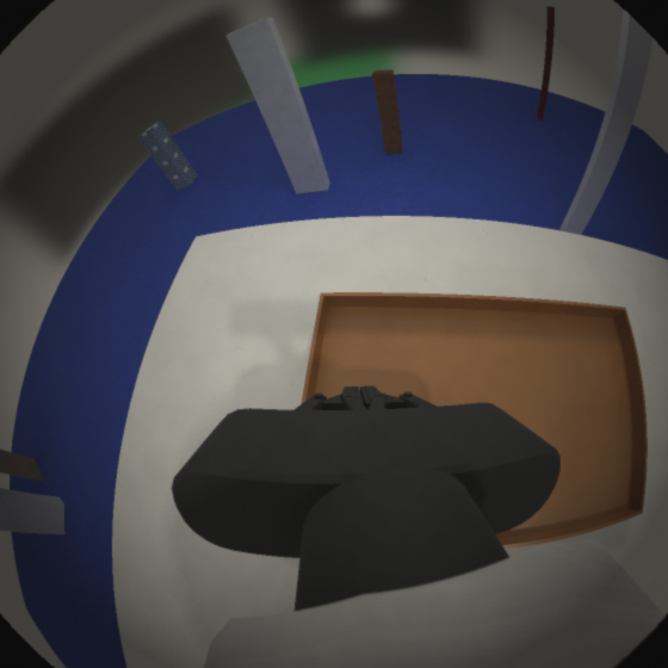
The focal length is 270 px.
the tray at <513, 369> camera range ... 18.6 cm
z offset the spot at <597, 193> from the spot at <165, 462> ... 46.9 cm
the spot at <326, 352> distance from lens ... 23.1 cm
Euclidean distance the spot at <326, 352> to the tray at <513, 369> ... 16.0 cm
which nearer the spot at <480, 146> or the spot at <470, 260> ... the spot at <470, 260>
